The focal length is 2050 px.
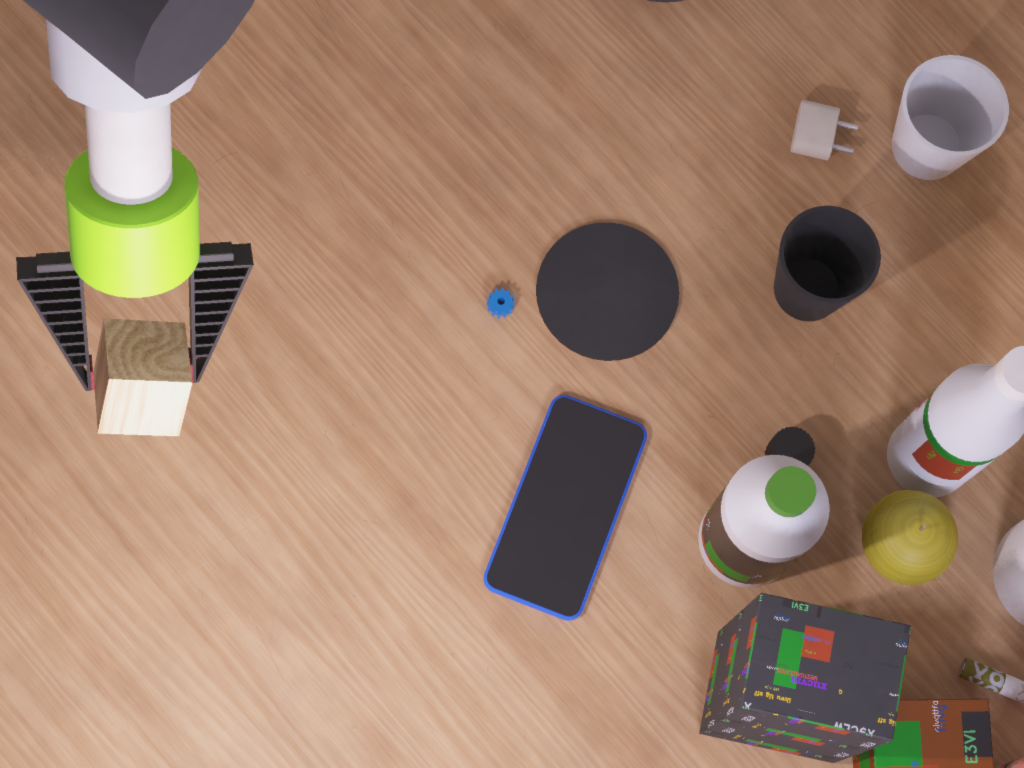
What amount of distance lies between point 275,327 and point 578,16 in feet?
1.07

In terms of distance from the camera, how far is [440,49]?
59.56 inches

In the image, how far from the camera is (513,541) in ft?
4.63

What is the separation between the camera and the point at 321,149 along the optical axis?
1.49 meters

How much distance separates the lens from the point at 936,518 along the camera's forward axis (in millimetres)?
1383

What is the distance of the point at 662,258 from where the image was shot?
1.48 metres

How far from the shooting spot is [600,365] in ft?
4.78

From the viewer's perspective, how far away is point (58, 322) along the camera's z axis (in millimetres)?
1140

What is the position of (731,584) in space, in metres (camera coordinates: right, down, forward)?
(0.152, 0.139, 1.422)

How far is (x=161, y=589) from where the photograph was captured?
1398 mm

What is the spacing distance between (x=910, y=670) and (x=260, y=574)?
1.481 ft

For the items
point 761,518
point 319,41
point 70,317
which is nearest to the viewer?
point 70,317

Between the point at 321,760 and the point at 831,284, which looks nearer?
the point at 321,760

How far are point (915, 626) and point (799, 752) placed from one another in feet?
0.41

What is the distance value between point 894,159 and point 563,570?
1.300ft

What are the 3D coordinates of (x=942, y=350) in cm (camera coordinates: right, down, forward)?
(30.9, -2.4, 147.6)

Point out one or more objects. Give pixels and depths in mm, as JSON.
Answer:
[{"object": "bottle", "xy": [763, 521], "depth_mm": 1293}, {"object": "phone", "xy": [565, 508], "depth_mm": 1421}]

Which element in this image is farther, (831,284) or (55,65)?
(831,284)
